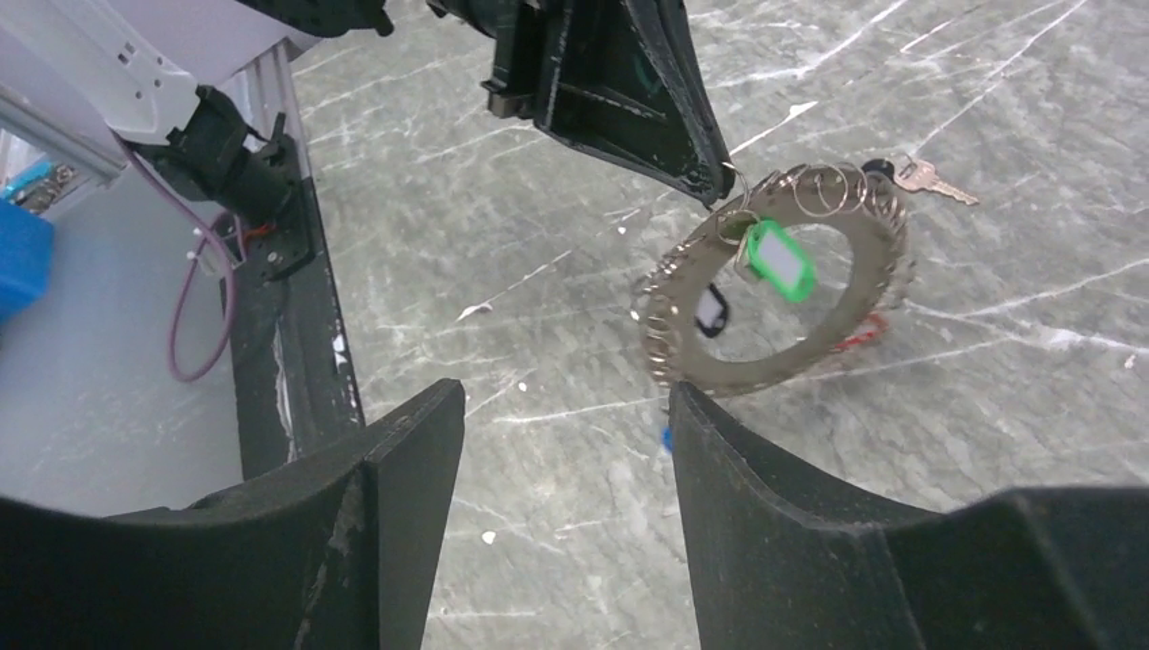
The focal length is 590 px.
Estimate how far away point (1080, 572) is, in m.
0.03
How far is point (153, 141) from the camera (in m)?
0.48
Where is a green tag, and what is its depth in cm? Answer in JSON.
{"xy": [779, 260], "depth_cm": 22.8}
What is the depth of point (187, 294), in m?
0.62
